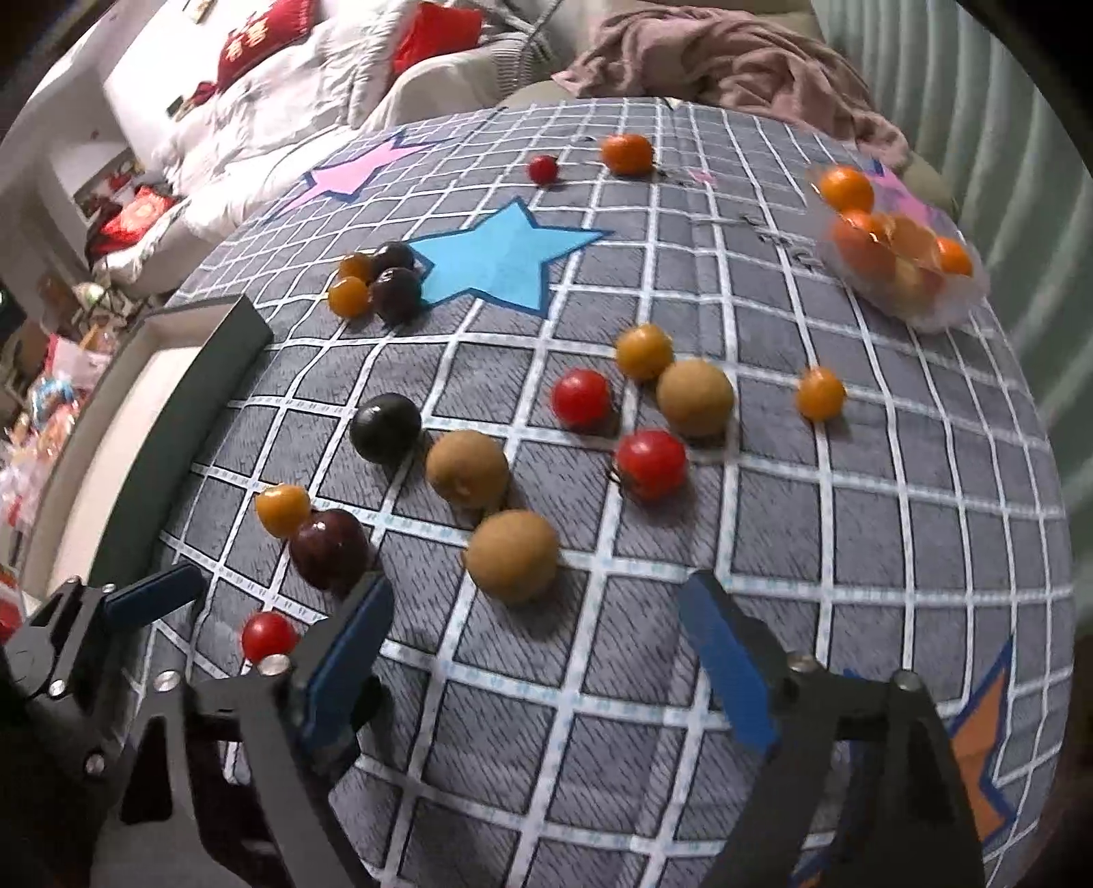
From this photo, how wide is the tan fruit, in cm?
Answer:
2.7
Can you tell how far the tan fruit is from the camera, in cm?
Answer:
11.2
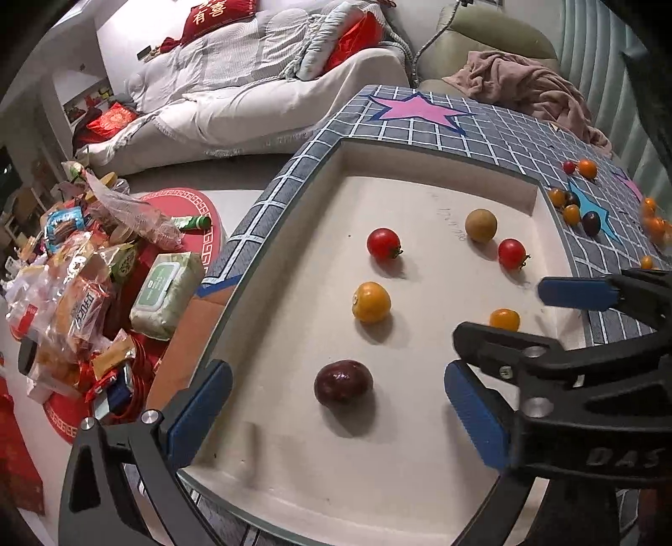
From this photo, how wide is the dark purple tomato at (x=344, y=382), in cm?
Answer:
2.8
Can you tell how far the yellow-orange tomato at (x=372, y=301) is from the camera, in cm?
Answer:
13.7
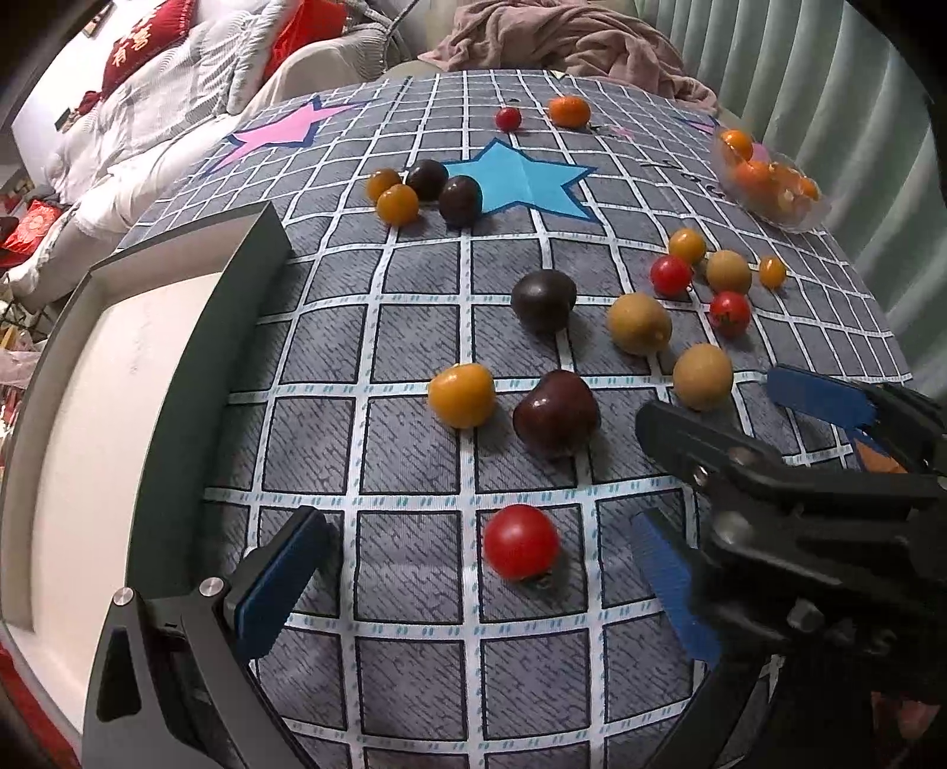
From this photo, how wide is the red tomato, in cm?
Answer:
2.2
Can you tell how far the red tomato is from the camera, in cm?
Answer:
9.3
